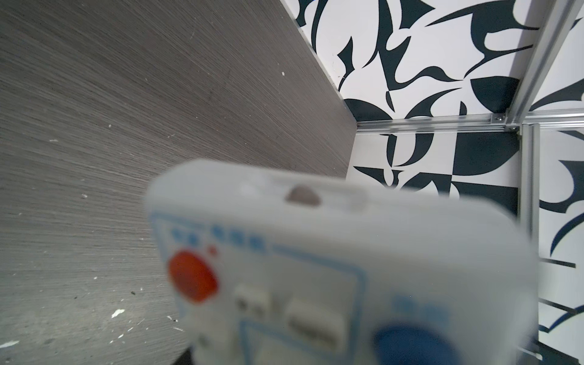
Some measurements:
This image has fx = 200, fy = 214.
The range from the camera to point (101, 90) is 208 millimeters.
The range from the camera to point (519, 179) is 501 millimeters.
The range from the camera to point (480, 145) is 575 millimeters.
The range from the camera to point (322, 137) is 556 millimeters.
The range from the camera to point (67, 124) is 192 millimeters.
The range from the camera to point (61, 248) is 196 millimeters.
